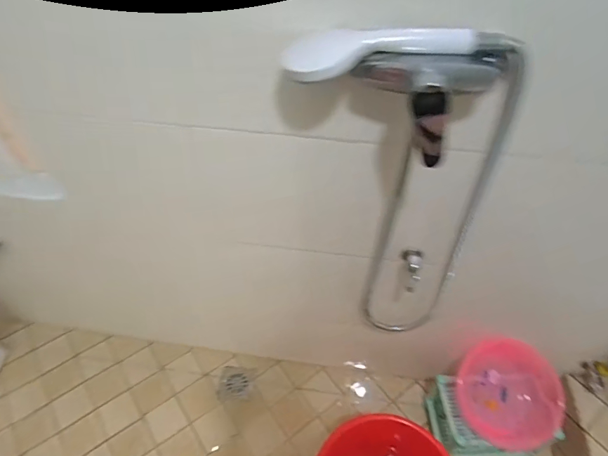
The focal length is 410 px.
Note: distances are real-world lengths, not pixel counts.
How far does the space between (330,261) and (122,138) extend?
730mm

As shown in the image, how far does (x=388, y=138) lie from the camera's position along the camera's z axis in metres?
0.632

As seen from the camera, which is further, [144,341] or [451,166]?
[144,341]

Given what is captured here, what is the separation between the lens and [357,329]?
4.578 feet

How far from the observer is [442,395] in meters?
1.071

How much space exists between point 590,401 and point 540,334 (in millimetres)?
195

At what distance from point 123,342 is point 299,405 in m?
0.628

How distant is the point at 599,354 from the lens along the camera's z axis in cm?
103.6

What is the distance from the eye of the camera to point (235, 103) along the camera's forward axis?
105.4 cm

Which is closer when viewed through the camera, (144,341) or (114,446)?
(114,446)

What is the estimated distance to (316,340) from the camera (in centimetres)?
143.5

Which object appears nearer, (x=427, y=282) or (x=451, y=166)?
(x=451, y=166)

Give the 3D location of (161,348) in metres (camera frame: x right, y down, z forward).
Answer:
(-0.479, 0.405, 1.371)

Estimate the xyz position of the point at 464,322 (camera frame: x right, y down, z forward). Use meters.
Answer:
(0.489, 0.289, 1.238)

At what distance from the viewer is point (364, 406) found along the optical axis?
4.083 feet

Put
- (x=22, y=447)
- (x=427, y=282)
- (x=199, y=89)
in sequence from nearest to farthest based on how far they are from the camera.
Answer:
(x=427, y=282)
(x=199, y=89)
(x=22, y=447)

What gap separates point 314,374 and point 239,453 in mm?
317

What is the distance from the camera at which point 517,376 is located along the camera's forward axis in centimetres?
106.0

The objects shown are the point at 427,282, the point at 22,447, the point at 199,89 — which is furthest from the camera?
the point at 22,447

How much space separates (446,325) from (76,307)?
1.138 meters

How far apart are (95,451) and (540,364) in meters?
1.241

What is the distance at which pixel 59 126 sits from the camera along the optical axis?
862 millimetres

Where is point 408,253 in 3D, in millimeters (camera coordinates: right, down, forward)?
(217, 54, 846)
